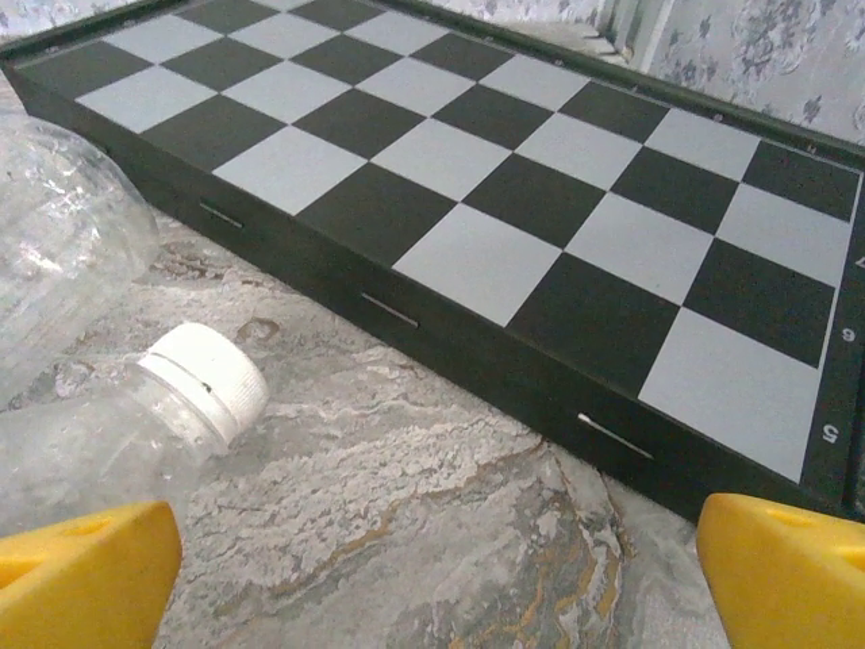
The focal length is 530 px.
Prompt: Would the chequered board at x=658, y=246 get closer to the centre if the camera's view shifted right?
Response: yes

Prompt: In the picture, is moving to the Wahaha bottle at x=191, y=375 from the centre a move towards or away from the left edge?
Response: towards

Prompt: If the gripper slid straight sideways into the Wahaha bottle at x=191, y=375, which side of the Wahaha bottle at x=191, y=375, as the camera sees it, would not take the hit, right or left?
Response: left

